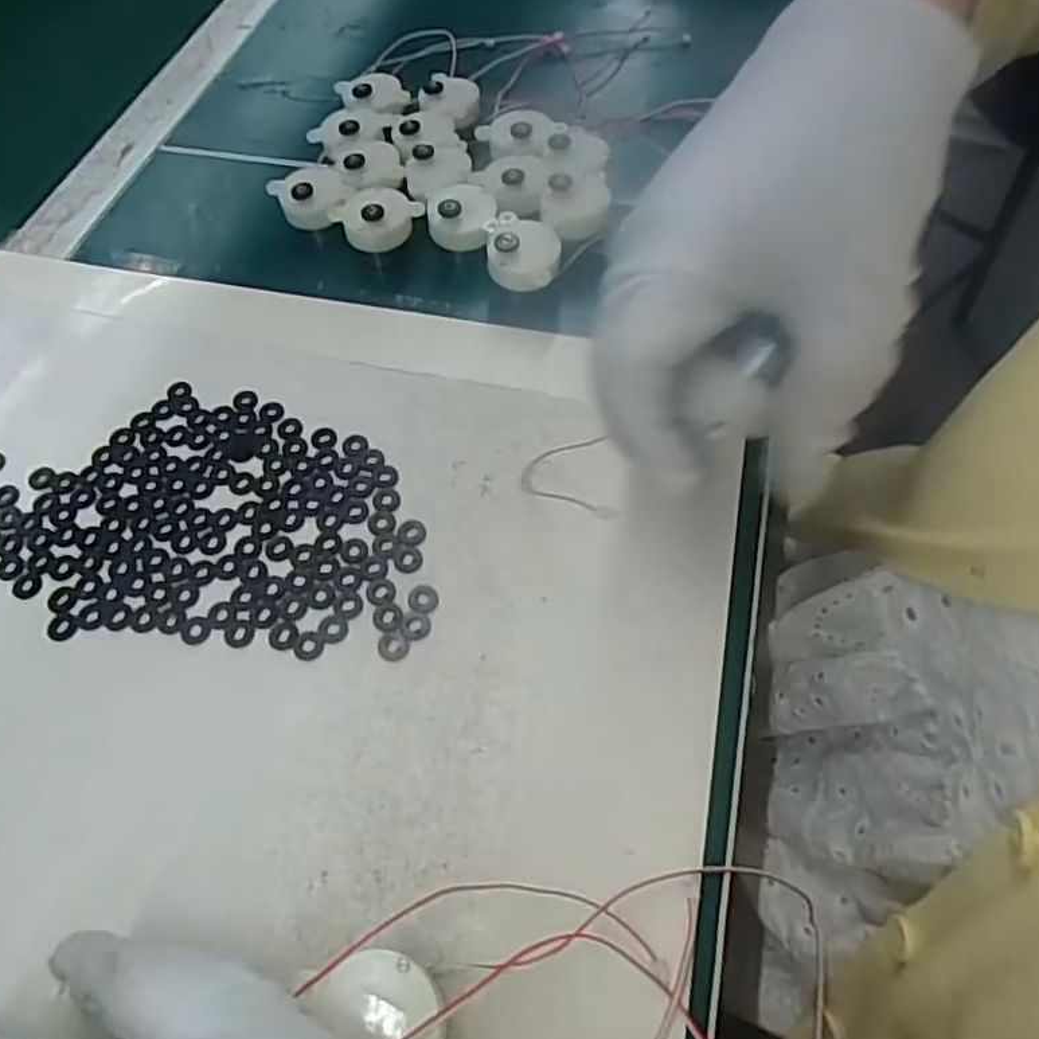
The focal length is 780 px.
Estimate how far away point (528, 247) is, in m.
0.332
